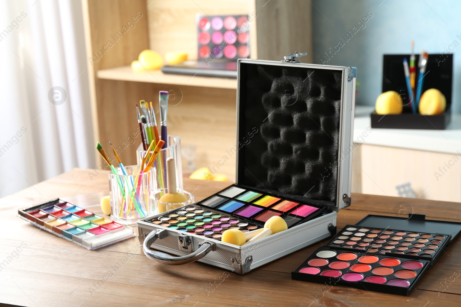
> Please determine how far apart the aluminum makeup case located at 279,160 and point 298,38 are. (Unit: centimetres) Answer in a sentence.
The segment joining the aluminum makeup case located at 279,160 and point 298,38 has a length of 73.4 cm.
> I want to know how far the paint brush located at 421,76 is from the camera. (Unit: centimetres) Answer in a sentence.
The camera is separated from the paint brush located at 421,76 by 176.3 cm.
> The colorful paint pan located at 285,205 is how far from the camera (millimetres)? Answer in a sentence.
From where the picture was taken, the colorful paint pan located at 285,205 is about 1176 mm away.
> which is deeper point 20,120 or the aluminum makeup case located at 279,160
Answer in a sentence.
Of point 20,120 and the aluminum makeup case located at 279,160, the more distant from the viewpoint is point 20,120.
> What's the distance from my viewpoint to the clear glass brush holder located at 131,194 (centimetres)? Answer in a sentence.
Relative to the camera, the clear glass brush holder located at 131,194 sits at a depth of 120.2 cm.
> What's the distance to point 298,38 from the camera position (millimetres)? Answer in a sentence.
Along the camera's viewing axis, point 298,38 is 1904 mm out.
